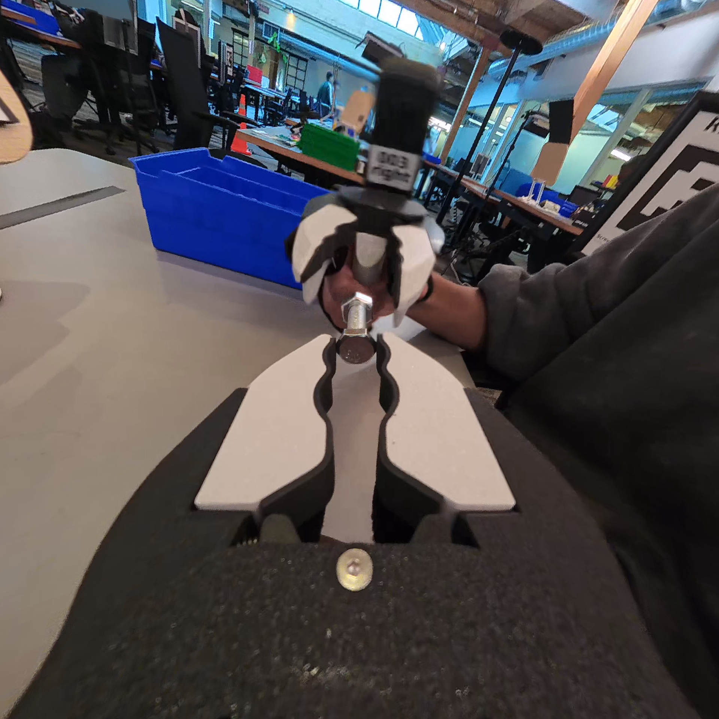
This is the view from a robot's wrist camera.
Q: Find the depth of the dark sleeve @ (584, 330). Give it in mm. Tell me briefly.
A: 375 mm, roughly.
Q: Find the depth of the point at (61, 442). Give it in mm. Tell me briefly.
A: 192 mm, roughly.
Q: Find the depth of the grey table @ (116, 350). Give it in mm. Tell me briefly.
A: 261 mm, roughly.
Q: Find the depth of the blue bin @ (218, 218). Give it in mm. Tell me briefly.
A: 375 mm, roughly.
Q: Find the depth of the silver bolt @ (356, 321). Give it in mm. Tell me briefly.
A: 140 mm, roughly.
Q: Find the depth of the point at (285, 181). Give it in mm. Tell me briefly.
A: 527 mm, roughly.
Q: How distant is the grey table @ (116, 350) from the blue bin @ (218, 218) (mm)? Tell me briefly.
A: Best guess: 206 mm.
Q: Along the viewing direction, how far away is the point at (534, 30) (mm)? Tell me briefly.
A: Around 4689 mm.
